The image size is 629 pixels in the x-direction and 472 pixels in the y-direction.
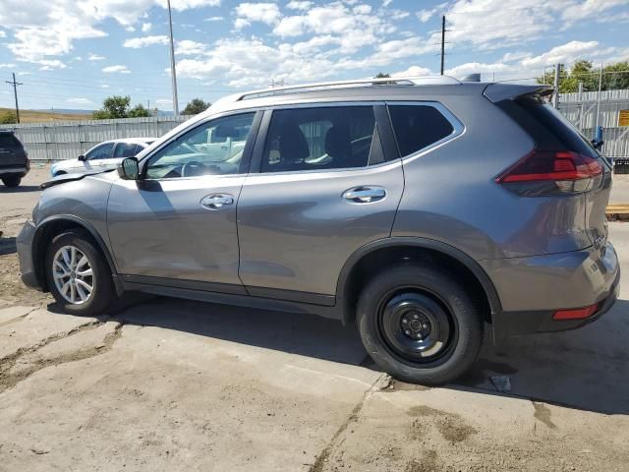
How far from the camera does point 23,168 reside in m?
16.6

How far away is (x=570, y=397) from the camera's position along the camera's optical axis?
10.5 feet

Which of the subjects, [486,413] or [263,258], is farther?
[263,258]

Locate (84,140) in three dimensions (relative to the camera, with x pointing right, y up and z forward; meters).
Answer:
(-12.20, 5.07, 28.20)

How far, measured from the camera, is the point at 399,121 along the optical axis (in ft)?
11.0

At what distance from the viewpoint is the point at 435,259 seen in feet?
10.8

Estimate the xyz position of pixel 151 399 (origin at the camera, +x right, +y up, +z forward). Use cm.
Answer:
(-101, -102, 332)

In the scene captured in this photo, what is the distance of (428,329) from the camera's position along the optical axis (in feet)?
11.0

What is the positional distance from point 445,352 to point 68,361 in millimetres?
2708

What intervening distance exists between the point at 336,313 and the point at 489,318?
98 centimetres

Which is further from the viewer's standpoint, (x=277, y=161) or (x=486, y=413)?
(x=277, y=161)

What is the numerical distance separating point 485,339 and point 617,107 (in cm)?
1673

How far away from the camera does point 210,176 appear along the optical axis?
3924 mm

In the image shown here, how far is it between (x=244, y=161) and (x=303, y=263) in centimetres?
87

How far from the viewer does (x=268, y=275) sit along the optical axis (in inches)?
147

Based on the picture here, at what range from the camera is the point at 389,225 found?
321 centimetres

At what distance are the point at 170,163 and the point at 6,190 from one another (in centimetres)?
1480

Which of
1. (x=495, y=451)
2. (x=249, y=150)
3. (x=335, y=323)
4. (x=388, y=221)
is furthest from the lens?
(x=335, y=323)

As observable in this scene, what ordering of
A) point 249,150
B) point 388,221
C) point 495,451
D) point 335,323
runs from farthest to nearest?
1. point 335,323
2. point 249,150
3. point 388,221
4. point 495,451

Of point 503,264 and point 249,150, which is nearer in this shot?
point 503,264

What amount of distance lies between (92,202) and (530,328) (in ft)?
11.3

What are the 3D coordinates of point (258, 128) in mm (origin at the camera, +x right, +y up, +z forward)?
(-399, 773, 3826)

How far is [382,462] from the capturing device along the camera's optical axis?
2.65m
